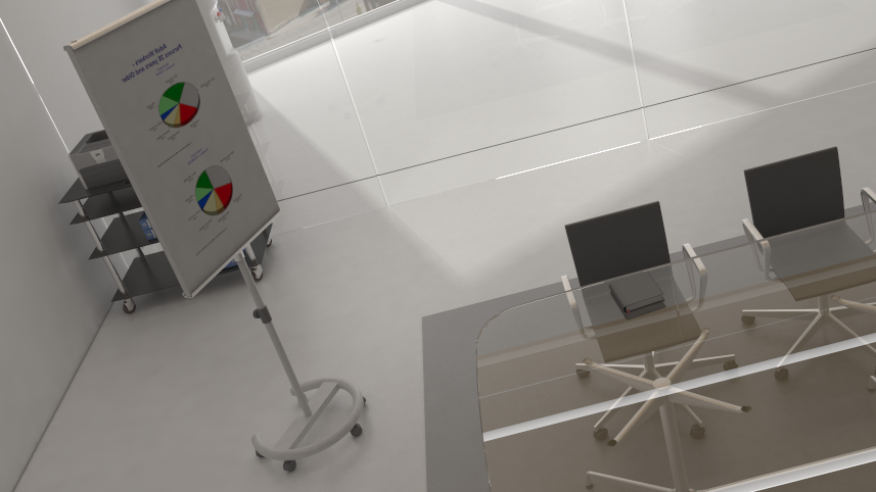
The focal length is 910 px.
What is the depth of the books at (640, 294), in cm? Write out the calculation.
Endpoints: (615, 300), (660, 287)
Real span: about 18.0 cm
Span in the image = sqrt((660 - 615)^2 + (300 - 287)^2) = 47 px
Distance = focal length * real span / span in the image = 910 * 18.0 / 47 = 348.5 cm
